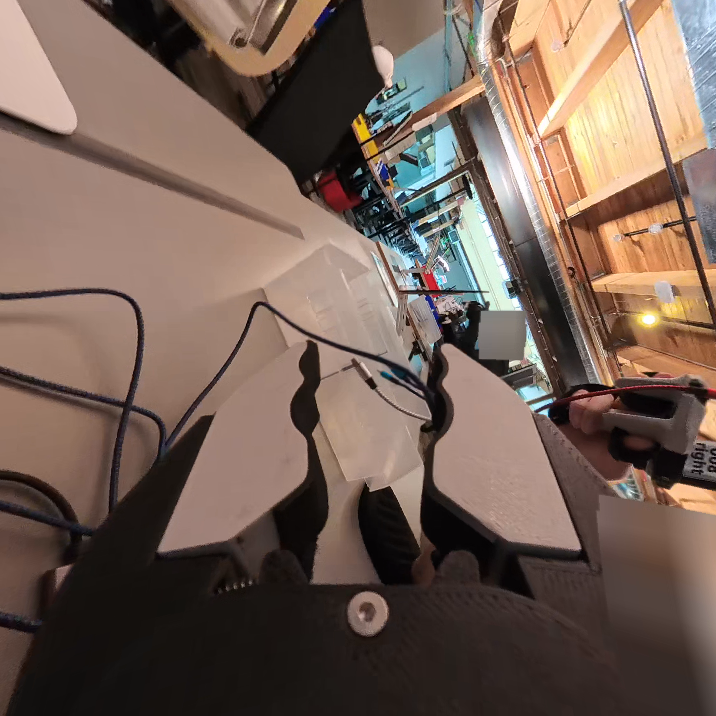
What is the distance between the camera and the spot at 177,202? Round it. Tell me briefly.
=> Measured from the camera, the spot at 177,202 is 14 in away.
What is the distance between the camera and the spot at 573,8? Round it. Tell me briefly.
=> Measured from the camera, the spot at 573,8 is 155 in away.
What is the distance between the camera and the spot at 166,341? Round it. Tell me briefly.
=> Measured from the camera, the spot at 166,341 is 11 in away.
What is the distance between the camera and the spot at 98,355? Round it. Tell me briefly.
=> Measured from the camera, the spot at 98,355 is 8 in away.
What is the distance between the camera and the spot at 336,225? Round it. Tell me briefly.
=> Measured from the camera, the spot at 336,225 is 46 in away.
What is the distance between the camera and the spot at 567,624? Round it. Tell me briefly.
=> Measured from the camera, the spot at 567,624 is 2 in away.
